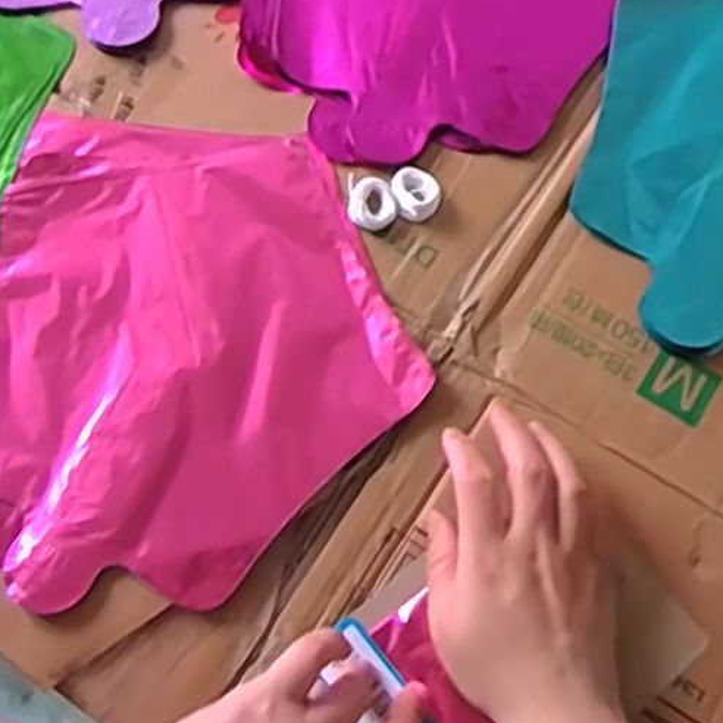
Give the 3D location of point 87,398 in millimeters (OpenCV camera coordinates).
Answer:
(-139, 19, 491)

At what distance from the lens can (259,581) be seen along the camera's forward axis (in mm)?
474

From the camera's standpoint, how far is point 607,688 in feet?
1.406

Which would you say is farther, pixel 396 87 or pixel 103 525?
pixel 396 87

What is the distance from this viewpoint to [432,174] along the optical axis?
1.793 ft

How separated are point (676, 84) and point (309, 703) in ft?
1.303

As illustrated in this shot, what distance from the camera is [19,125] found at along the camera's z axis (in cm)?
54.1

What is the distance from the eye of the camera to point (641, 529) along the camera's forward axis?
483mm

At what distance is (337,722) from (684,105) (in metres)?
0.388

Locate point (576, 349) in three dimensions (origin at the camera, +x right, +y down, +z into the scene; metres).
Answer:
(0.112, -0.007, 0.513)

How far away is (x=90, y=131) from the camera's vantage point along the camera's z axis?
0.545 meters

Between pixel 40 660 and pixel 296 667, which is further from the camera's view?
pixel 40 660

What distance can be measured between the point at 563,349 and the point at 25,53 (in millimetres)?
355

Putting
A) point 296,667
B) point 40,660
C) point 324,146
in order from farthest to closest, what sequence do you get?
point 324,146 → point 40,660 → point 296,667

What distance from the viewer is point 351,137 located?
55.2 cm

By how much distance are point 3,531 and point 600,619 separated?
0.281 metres

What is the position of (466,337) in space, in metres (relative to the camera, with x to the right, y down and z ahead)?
(0.055, -0.013, 0.514)

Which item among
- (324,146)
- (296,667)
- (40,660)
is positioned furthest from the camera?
(324,146)

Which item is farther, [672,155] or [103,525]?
[672,155]

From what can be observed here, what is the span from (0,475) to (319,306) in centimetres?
18.1

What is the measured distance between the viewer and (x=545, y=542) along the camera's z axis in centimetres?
44.1

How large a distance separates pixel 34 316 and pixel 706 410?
350 millimetres

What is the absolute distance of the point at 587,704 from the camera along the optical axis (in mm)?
419
